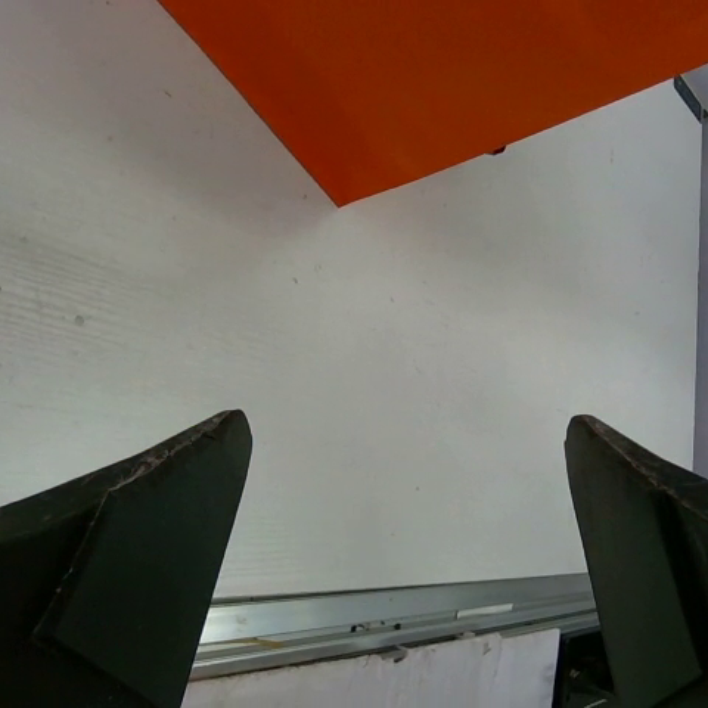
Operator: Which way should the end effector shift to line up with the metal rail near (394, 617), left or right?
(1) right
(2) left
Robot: (2) left
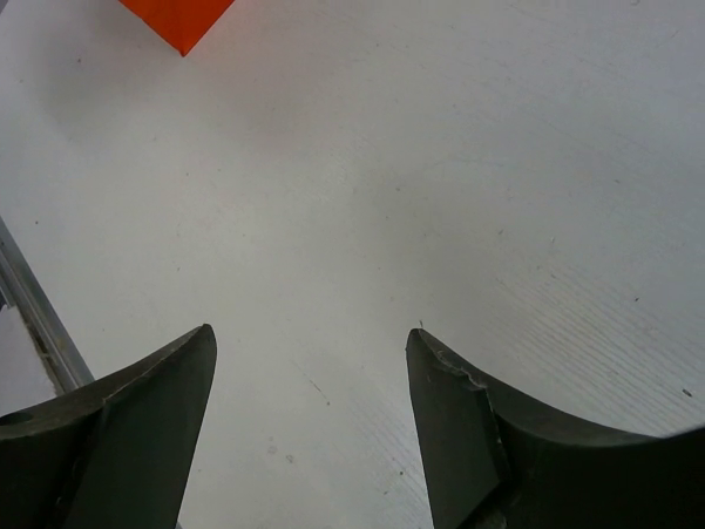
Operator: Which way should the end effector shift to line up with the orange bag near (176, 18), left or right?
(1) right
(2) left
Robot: (2) left
